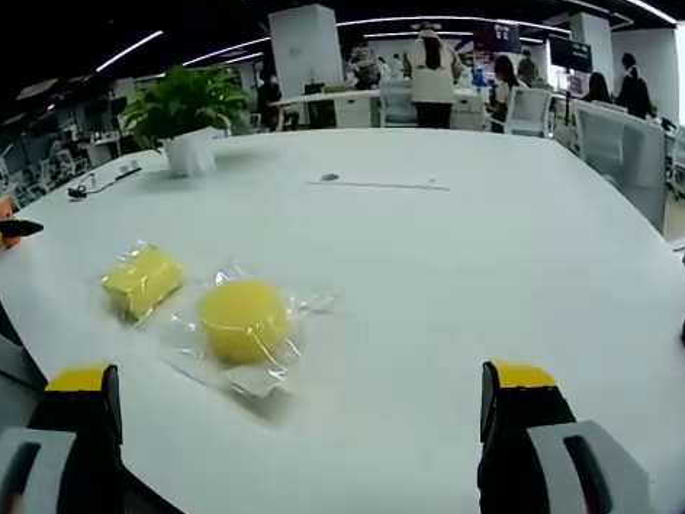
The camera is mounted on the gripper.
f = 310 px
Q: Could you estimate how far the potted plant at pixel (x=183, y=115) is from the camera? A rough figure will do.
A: 665 mm
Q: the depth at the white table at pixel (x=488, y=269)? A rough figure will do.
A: 329 mm
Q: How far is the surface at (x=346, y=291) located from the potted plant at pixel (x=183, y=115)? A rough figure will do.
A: 676 mm
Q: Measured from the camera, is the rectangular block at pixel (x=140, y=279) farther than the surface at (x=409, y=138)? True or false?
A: false
